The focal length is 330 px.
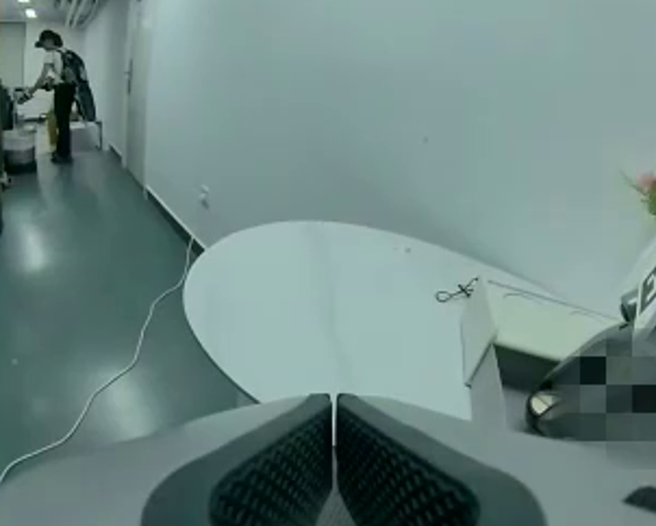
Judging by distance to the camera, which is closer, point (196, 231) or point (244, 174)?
point (244, 174)

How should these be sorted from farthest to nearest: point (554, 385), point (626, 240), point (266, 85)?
point (266, 85) → point (626, 240) → point (554, 385)

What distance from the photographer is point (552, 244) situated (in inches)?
23.44

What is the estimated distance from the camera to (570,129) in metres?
0.514

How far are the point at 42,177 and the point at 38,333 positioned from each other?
94.22 inches

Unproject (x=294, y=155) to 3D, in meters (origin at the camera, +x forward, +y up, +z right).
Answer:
(1.121, 0.382, -0.120)

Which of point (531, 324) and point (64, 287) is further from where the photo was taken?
point (64, 287)

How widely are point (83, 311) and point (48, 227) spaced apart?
3.494 ft

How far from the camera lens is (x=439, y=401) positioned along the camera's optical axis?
34.1 cm

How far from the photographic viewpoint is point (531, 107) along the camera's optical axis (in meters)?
0.556

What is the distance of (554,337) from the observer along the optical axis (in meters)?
0.347

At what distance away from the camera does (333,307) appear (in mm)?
466

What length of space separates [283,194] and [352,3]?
2.285 feet

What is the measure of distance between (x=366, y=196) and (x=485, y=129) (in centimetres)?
38.4

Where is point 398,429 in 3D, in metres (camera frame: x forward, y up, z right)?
(0.088, -0.048, 0.020)

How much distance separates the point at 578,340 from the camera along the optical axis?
0.348m

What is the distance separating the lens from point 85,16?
3.341 m

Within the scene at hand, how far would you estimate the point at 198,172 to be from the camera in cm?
175.1

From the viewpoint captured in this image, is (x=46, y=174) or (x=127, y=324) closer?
(x=127, y=324)

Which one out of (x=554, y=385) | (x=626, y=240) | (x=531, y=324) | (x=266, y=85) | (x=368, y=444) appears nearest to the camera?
(x=368, y=444)

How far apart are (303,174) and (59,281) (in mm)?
1455

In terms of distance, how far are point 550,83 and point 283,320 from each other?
0.658m

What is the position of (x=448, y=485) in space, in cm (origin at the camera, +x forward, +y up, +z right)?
(6.1, -4.8, 2.5)
